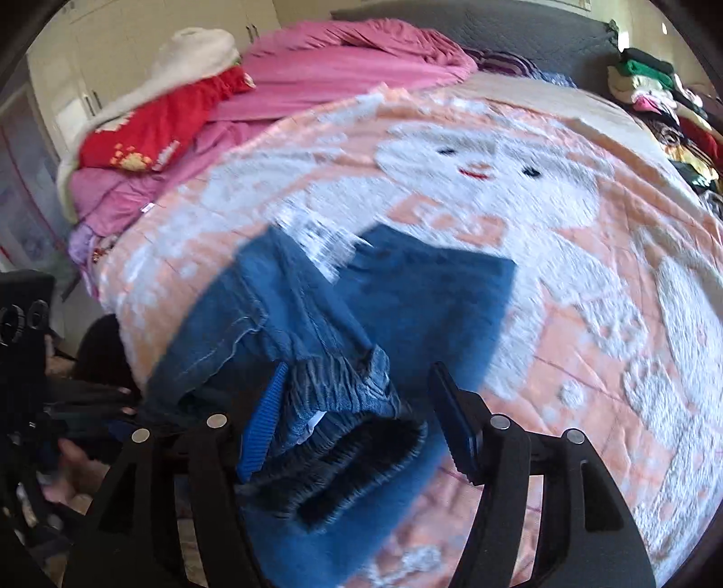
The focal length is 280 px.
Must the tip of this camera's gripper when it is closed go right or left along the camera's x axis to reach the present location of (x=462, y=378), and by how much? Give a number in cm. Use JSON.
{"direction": "right", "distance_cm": 4.8}

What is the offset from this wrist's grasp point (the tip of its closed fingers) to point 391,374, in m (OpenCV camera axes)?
(0.015, 0.002, 0.003)

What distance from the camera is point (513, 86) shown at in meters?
0.71

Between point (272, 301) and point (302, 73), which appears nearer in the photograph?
point (272, 301)

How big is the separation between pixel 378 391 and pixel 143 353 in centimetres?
27.0

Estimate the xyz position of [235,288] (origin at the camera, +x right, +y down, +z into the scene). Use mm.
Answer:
(-75, -5, 156)

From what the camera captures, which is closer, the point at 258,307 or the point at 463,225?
the point at 258,307

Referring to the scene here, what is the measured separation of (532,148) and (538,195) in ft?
0.41

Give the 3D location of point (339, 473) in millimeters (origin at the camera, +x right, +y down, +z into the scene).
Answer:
(-9, 80, 107)

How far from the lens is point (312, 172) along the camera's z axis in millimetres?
333

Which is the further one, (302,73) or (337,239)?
(302,73)

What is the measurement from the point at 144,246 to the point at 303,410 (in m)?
0.42

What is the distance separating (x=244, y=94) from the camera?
50.2cm

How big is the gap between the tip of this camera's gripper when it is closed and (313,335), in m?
0.03

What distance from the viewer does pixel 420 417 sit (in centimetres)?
10.8

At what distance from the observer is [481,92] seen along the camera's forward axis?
2.015 feet

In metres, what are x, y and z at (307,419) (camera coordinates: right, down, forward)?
(-0.019, 0.045, 0.095)

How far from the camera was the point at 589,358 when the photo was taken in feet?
0.40

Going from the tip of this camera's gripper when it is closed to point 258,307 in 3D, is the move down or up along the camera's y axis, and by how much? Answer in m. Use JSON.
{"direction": "up", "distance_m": 0.031}

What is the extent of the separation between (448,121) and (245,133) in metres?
0.46

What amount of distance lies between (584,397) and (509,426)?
0.321ft

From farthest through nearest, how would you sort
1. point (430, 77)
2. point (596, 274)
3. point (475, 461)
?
1. point (430, 77)
2. point (596, 274)
3. point (475, 461)

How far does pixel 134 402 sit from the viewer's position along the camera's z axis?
0.13 meters

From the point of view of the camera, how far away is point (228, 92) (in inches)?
18.52

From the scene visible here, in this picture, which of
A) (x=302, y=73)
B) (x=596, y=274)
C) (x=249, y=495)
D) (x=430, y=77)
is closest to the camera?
(x=249, y=495)

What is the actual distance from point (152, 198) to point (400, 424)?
716 millimetres

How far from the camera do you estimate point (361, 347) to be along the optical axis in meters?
0.13
